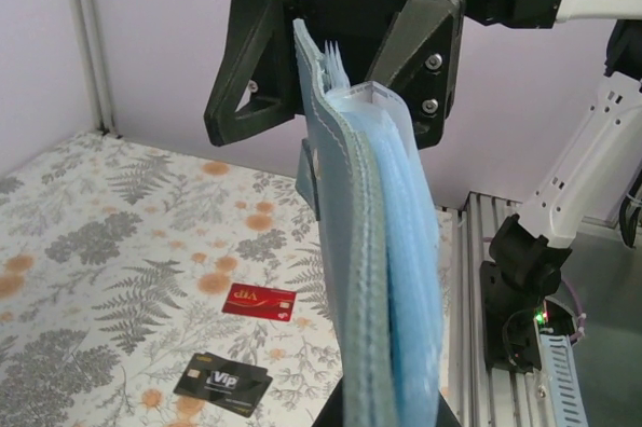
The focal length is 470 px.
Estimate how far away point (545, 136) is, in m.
0.824
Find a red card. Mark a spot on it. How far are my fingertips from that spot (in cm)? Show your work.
Where the fingertips would meet: pixel (388, 401), depth ≈ 9.5 cm
Red card: pixel (259, 302), depth ≈ 60.0 cm
Forward = object depth - fingertip depth = 60.0 - 9.5 = 50.5 cm
Right of the fingertips ≈ -15.6 cm
Down from the fingertips ≈ 5.5 cm
Total distance = √(forward² + right² + down²) = √(50.5² + (-15.6)² + 5.5²) = 53.1 cm
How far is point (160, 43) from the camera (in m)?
0.813
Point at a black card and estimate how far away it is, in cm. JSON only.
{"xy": [224, 383], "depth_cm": 50.1}
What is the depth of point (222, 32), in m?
0.790
